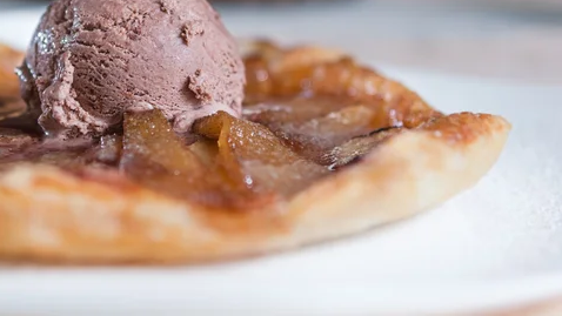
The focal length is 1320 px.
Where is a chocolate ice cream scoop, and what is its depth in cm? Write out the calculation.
Position in the image: (129, 56)
Edge pixels: (21, 66), (235, 47)
Size in pixels = √((235 − 21)² + (66 − 47)²) = 215 px
Actual size ≈ 4.9 cm
Distance from the camera = focal length × actual size ÷ size in pixels = 1320 × 4.9 ÷ 215 = 30.1 cm
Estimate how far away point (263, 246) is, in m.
0.245
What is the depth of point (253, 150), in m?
0.275
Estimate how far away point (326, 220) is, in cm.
25.2
